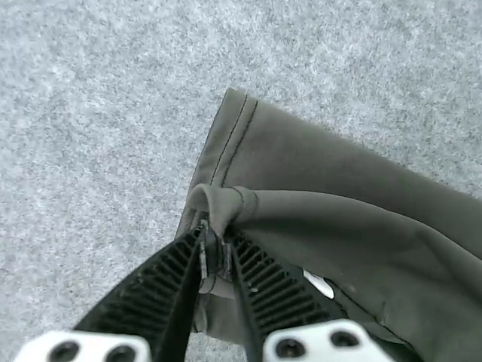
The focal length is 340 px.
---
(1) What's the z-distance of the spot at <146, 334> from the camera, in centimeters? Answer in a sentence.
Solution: From the viewpoint of this photo, the spot at <146, 334> is 7.9 centimeters away.
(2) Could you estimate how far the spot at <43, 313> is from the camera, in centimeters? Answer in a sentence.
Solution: The spot at <43, 313> has a depth from the camera of 20.0 centimeters.
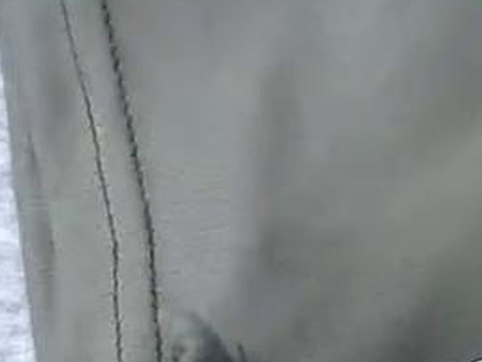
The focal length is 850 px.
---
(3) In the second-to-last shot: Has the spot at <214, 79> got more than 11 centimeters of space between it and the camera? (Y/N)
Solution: Y
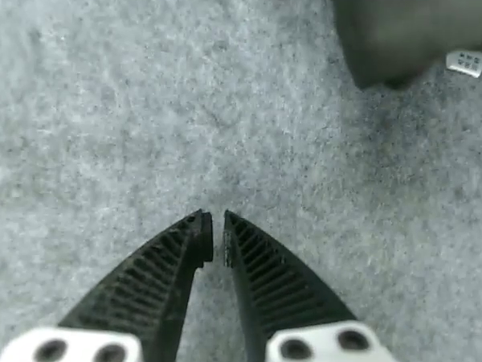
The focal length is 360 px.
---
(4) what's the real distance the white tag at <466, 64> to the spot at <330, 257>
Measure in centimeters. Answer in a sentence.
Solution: As the crow flies, the white tag at <466, 64> to the spot at <330, 257> is 9.6 centimeters.
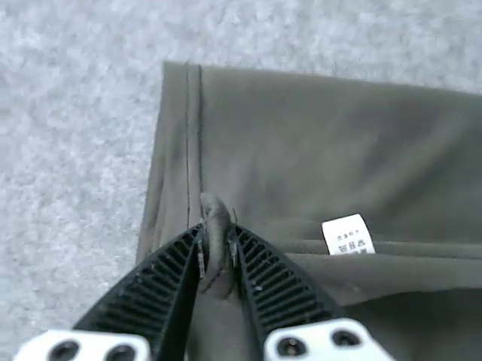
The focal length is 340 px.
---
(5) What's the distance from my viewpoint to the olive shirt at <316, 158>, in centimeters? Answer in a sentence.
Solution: In this image, the depth of the olive shirt at <316, 158> is roughly 16.4 centimeters.
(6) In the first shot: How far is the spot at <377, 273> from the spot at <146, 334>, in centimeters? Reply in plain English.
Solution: Straight-line distance, the spot at <377, 273> to the spot at <146, 334>: 14.4 centimeters.
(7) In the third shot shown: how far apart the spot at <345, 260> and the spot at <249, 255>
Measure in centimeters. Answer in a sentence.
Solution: The segment joining the spot at <345, 260> and the spot at <249, 255> has a length of 5.4 centimeters.
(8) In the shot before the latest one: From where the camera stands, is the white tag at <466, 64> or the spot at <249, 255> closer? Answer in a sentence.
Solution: Of the two, the white tag at <466, 64> and the spot at <249, 255>, the one nearest the camera is the spot at <249, 255>.
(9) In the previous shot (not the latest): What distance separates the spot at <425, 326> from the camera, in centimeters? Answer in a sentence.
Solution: Seen from the camera, the spot at <425, 326> lies at a depth of 15.2 centimeters.
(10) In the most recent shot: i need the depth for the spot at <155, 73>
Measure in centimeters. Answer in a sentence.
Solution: The depth of the spot at <155, 73> is 17.7 centimeters.
